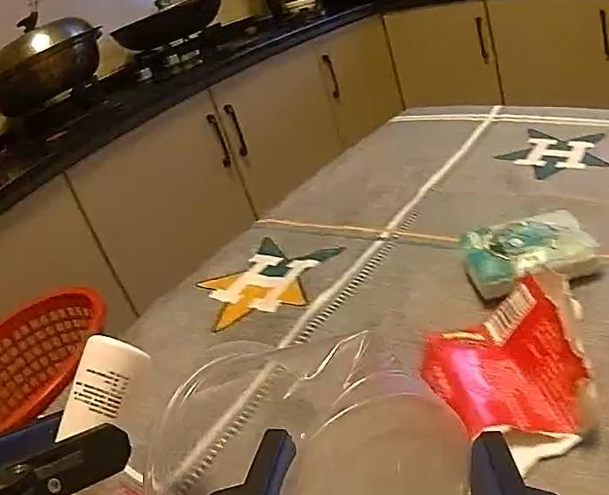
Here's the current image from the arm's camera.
which one closer to camera, the spot at pixel column 580, row 144 or the spot at pixel column 579, row 298? Return JSON.
Answer:
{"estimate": "spot at pixel column 579, row 298"}
which one closer to camera, the spot at pixel column 148, row 276 or the spot at pixel column 604, row 324? Return JSON.
Answer:
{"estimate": "spot at pixel column 604, row 324"}
which one closer to camera, the spot at pixel column 43, row 469 or the spot at pixel column 39, row 96? Return JSON.
Answer:
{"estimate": "spot at pixel column 43, row 469"}
Camera-to-spot at pixel column 460, row 69 range, in cm? Return JSON.
Answer:
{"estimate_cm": 154.8}
